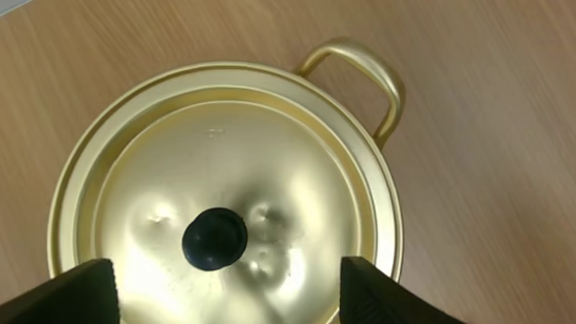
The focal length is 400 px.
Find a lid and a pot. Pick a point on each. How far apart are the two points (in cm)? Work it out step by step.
Lid: at (243, 182), depth ≈ 19.5 cm
Pot: at (388, 223), depth ≈ 19.1 cm
Offset across the image ≈ 7.2 cm
Depth offset = 19.5 − 19.1 = 0.4 cm
Distance = √(offset across the image² + depth offset²) = √(7.2² + 0.4²) = 7.2 cm
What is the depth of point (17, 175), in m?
0.265
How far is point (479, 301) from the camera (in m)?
0.255
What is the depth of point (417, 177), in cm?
26.1
